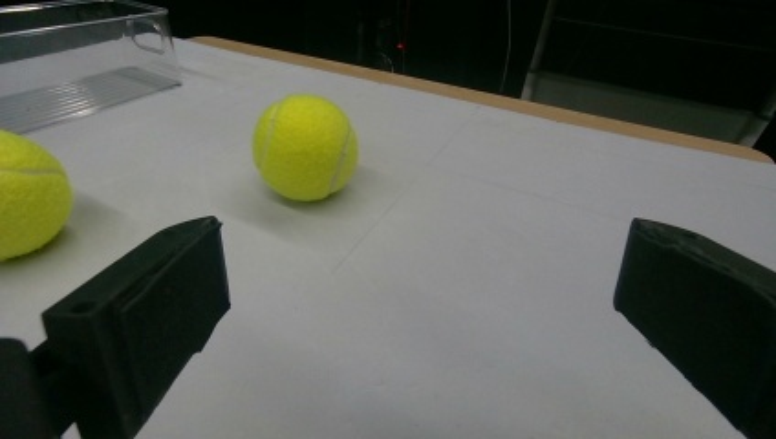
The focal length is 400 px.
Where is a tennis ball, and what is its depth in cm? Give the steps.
Pixel: (306, 141)
Endpoints: (253, 148), (357, 148)
Size in the image = 357 - 253 = 104 px
Physical size ≈ 6.2 cm
Distance = focal length × physical size / size in the image = 400 × 6.2 / 104 = 23.8 cm
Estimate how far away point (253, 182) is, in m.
0.280
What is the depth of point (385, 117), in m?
0.379
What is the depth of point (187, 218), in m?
0.245
